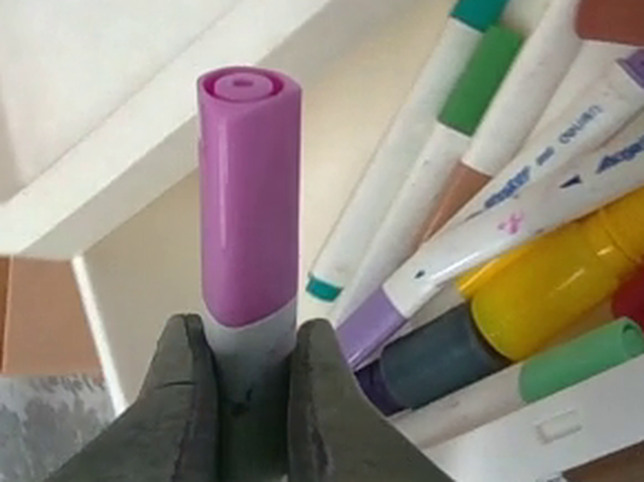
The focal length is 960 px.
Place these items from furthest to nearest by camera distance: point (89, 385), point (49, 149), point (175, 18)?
point (89, 385) > point (49, 149) > point (175, 18)

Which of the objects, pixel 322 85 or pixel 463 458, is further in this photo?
pixel 322 85

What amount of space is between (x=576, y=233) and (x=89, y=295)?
135 millimetres

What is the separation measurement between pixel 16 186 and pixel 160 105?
0.07 m

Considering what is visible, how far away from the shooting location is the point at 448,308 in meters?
0.27

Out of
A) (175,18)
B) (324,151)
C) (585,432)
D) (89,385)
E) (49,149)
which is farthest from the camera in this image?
(89,385)

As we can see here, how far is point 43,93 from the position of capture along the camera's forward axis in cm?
27.3

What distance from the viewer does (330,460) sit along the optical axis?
0.09 m

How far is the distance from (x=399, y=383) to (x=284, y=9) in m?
0.11

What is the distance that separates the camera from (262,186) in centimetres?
11.3

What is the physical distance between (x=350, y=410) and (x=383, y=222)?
0.18m

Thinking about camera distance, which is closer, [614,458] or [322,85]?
[614,458]

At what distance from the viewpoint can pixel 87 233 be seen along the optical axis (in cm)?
26.2

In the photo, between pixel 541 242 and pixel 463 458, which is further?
pixel 541 242

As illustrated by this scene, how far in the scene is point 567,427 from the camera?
187mm

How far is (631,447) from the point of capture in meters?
0.18

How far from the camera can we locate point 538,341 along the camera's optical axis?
9.58 inches

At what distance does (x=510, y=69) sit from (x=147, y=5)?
0.322ft

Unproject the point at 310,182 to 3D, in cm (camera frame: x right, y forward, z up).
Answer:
(-0.4, 30.5, 1.9)

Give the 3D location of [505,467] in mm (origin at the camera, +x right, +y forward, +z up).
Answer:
(36, 194, -45)

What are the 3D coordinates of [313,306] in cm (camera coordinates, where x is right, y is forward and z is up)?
(-0.3, 29.4, -2.0)

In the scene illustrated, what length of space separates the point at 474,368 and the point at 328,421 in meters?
0.16

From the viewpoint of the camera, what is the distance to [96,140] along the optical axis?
24.2cm
